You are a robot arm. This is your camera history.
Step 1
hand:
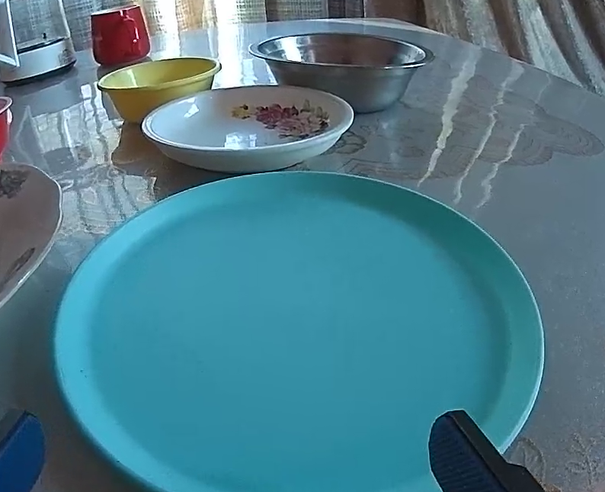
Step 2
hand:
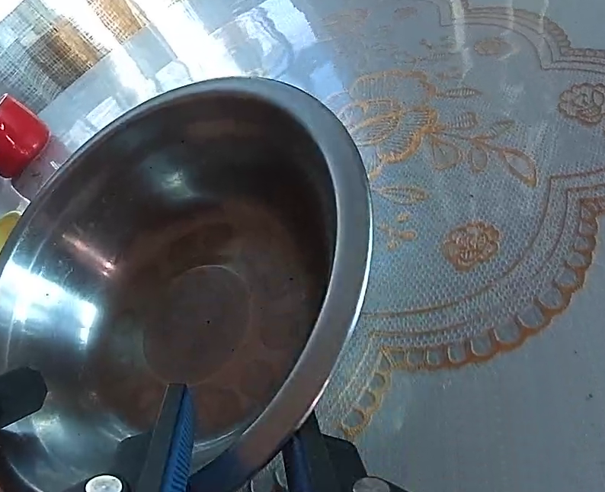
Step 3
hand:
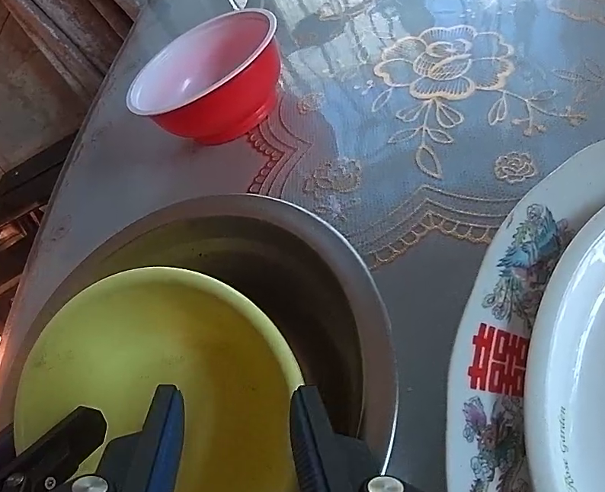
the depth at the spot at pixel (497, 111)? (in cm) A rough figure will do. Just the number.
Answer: 24
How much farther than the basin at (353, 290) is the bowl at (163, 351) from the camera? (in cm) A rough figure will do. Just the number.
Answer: 3
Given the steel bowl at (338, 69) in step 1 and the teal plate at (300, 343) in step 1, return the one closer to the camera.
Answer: teal plate
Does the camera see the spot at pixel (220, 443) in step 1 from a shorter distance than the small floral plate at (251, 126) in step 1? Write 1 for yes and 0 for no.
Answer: 1
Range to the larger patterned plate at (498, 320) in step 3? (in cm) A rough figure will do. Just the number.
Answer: 14
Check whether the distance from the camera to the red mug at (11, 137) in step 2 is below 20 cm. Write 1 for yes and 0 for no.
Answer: 0
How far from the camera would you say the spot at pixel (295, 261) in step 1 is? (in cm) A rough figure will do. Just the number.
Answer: 23
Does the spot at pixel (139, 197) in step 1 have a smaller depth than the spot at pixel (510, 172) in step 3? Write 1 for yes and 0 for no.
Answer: 0
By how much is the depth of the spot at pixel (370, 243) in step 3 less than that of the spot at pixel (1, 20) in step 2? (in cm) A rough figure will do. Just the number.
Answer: 68
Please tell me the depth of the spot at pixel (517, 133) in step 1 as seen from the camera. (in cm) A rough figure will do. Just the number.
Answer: 39
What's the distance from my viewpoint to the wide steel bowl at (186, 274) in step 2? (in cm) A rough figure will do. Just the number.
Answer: 20
